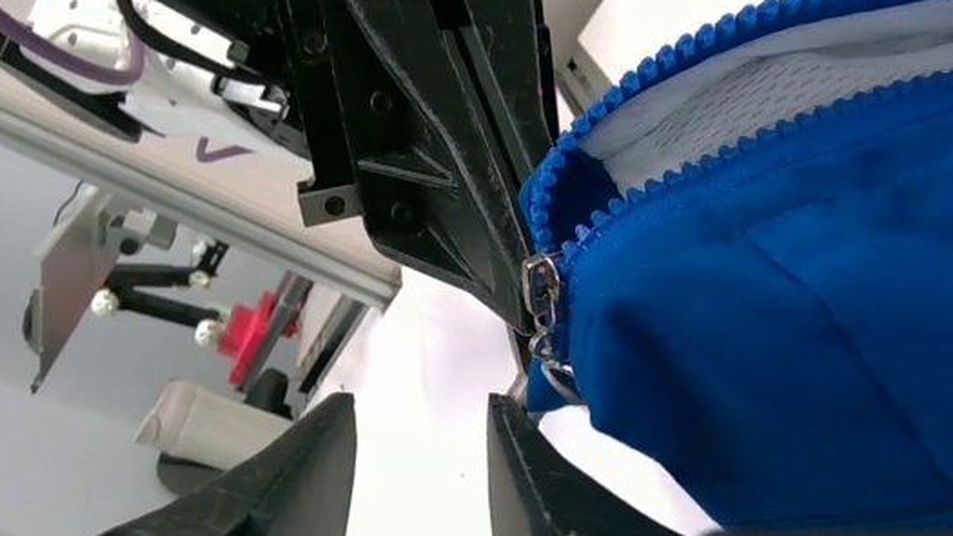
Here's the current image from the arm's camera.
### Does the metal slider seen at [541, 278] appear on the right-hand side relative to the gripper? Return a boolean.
True

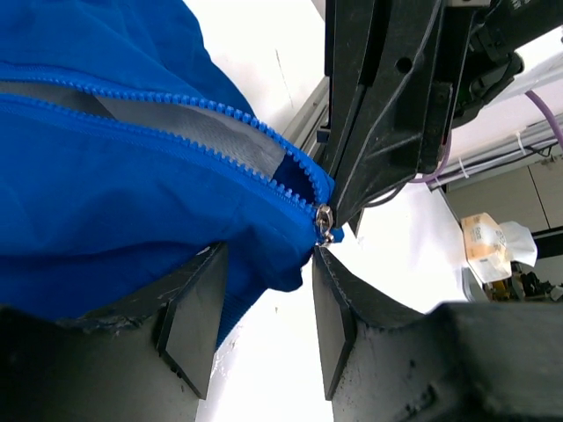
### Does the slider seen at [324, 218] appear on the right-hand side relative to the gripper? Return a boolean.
True

